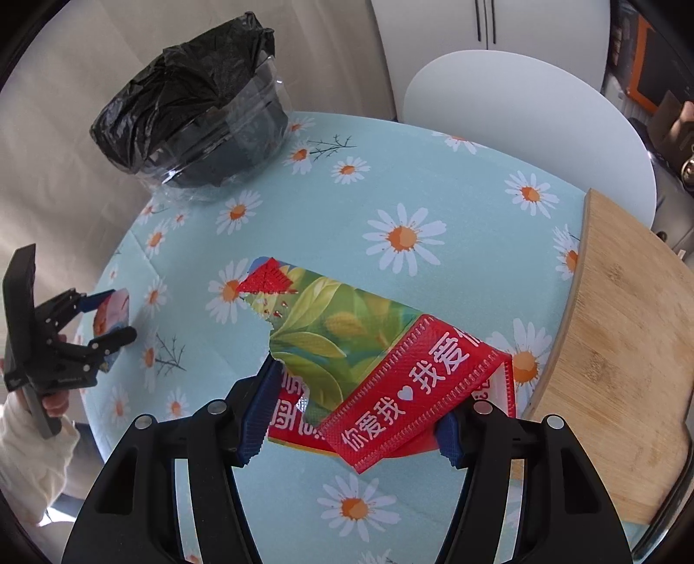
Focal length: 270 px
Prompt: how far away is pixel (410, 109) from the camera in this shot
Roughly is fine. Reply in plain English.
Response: Measured from the camera, pixel (410, 109) is 33cm away.

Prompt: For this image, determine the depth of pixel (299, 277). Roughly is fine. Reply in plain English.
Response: Looking through the camera, pixel (299, 277) is about 10cm away.

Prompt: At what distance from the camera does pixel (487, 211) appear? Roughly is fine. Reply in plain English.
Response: From the lens, pixel (487, 211) is about 19cm away.

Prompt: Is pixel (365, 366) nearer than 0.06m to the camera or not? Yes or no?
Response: no

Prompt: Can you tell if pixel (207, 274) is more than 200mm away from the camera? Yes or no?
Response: yes

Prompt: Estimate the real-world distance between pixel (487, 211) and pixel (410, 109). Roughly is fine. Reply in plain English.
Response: A string stretched from pixel (487, 211) to pixel (410, 109) would measure 25cm.

